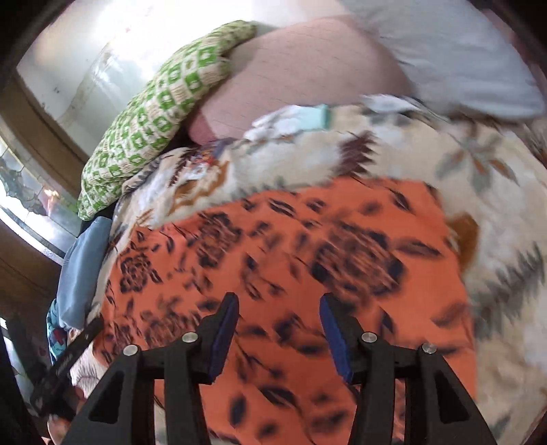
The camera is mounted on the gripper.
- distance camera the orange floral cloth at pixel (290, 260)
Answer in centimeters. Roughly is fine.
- ~19 centimeters.
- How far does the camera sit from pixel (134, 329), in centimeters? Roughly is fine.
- ~22 centimeters.
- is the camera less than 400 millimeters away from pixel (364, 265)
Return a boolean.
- True
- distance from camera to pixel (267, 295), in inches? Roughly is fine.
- ~7 inches.
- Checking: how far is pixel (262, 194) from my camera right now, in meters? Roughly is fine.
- ~0.24 meters.
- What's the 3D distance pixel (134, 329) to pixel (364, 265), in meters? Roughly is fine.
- ~0.29 meters.
